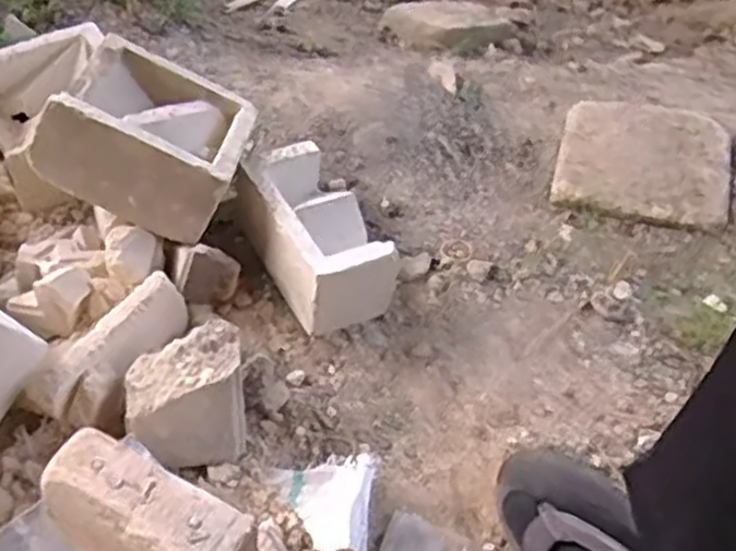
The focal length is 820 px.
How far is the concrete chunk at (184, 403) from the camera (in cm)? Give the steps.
Edges: (208, 320), (207, 466)
True size ~ 13.7 cm
Size in pixels = sqrt((208 - 207)**2 + (466 - 320)**2) = 146 px
Depth = focal length * true size / size in pixels = 820 * 13.7 / 146 = 76.9 cm
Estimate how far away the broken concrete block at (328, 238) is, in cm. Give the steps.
Edges: (267, 152), (370, 320)
True size ~ 22.3 cm
Size in pixels = sqrt((370 - 267)**2 + (320 - 152)**2) = 197 px
Depth = focal length * true size / size in pixels = 820 * 22.3 / 197 = 92.8 cm
